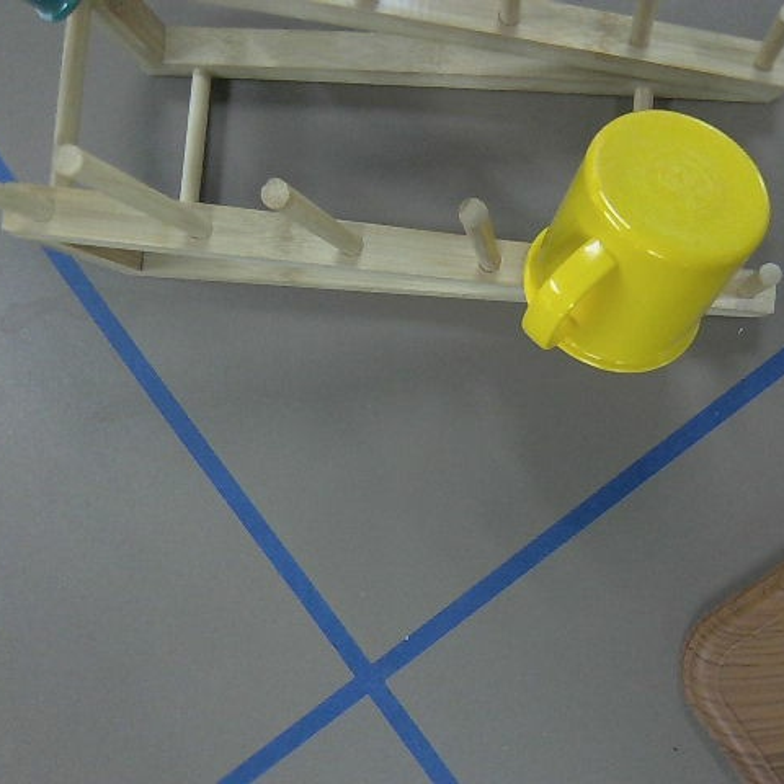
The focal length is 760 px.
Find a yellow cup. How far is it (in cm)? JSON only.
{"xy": [649, 239], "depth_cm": 24.1}
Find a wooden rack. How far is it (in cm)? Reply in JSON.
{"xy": [360, 245], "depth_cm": 29.9}
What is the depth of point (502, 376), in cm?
36.0
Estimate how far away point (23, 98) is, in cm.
38.6
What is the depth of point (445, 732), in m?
0.358
